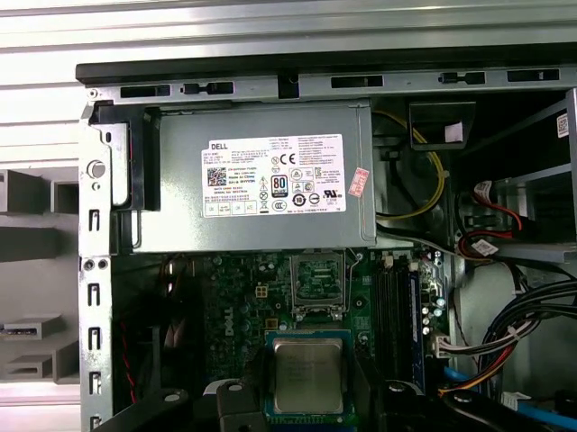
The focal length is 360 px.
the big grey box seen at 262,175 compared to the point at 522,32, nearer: The big grey box seen at 262,175.
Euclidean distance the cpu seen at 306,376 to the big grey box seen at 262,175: 103 mm.
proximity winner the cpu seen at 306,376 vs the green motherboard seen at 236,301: The cpu.
